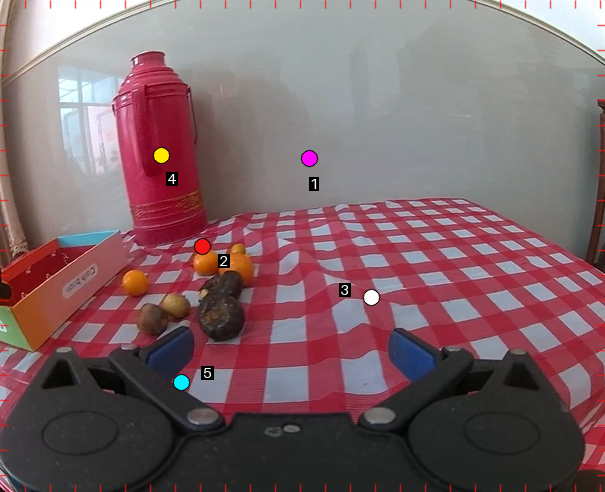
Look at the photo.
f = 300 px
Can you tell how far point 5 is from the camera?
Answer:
It's roughly 19.9 centimeters from the lens.
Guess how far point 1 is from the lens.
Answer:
Point 1 sits about 62.4 centimeters away.
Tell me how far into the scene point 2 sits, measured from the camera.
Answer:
47.8 centimeters.
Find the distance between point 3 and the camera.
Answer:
Maybe 27.7 centimeters.
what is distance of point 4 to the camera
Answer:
The depth is 45.8 centimeters.
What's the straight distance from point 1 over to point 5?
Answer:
About 52.7 centimeters apart.
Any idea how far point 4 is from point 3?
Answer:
41.2 centimeters or so.
